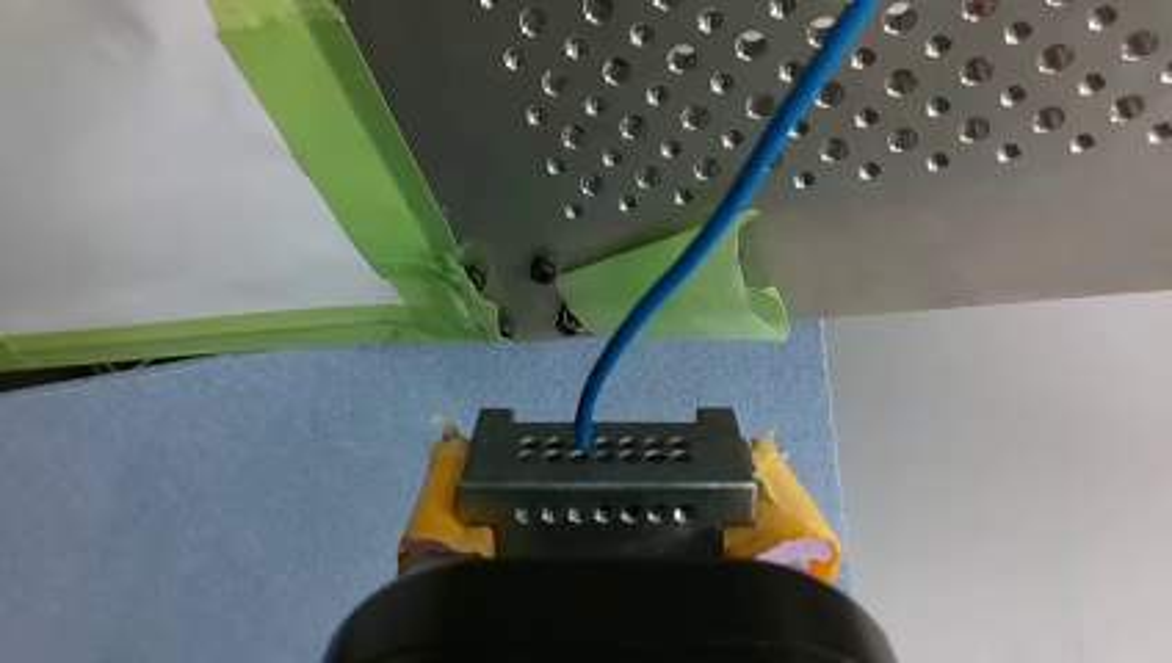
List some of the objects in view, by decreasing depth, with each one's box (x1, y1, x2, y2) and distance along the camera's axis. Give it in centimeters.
blue felt mat: [0, 323, 840, 663], 48.1 cm
white paper sheet: [0, 0, 401, 334], 32.4 cm
green masking tape: [210, 0, 498, 340], 27.0 cm
perforated metal panel: [346, 0, 1172, 337], 25.7 cm

